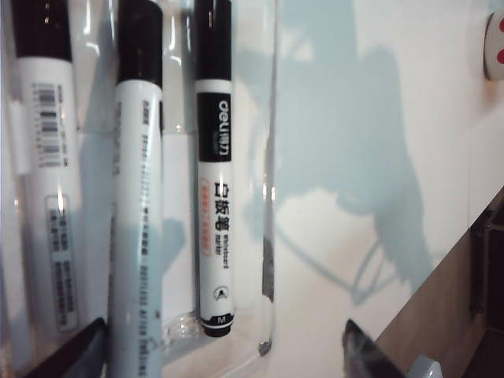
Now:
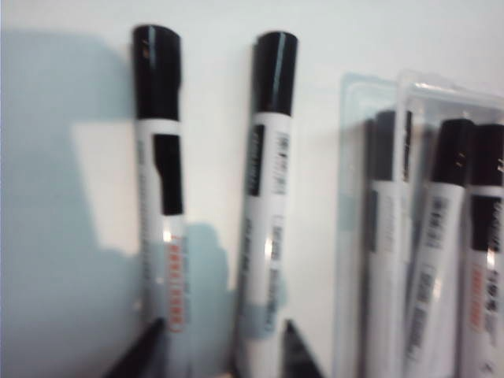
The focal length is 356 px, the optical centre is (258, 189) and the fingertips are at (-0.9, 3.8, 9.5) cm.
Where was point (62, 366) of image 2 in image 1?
out of view
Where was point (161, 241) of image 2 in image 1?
out of view
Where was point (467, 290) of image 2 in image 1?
[199, 211]
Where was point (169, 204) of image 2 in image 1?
out of view
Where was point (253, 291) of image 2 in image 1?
out of view
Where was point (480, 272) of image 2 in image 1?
[208, 187]
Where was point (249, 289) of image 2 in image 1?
out of view
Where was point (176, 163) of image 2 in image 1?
out of view
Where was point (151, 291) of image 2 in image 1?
out of view
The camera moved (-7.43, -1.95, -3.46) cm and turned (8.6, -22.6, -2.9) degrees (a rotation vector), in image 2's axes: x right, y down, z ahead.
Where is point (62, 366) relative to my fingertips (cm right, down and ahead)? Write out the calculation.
In image 1: out of view, so can't triangulate
Estimated depth: about 12.6 cm
Right of the camera = (x - centre x) * depth / focal length = (62 - 258) * 12.6 / 356 = -6.9 cm
Down from the camera = (y - centre y) * depth / focal length = (366 - 189) * 12.6 / 356 = 6.3 cm
Offset = (right, down, depth) - fingertips = (-6.9, 6.3, 12.6) - (-0.9, 3.8, 9.5) = (-6.0, 2.5, 3.1) cm
Would closing now pinch that exact spot? no
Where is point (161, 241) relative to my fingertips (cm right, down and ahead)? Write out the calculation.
In image 1: out of view, so can't triangulate
Estimated depth: about 12.4 cm
Right of the camera = (x - centre x) * depth / focal length = (161 - 258) * 12.4 / 356 = -3.4 cm
Down from the camera = (y - centre y) * depth / focal length = (241 - 189) * 12.4 / 356 = 1.8 cm
Offset = (right, down, depth) - fingertips = (-3.4, 1.8, 12.4) - (-0.9, 3.8, 9.5) = (-2.5, -2.0, 2.9) cm
Would closing now pinch that exact spot? no
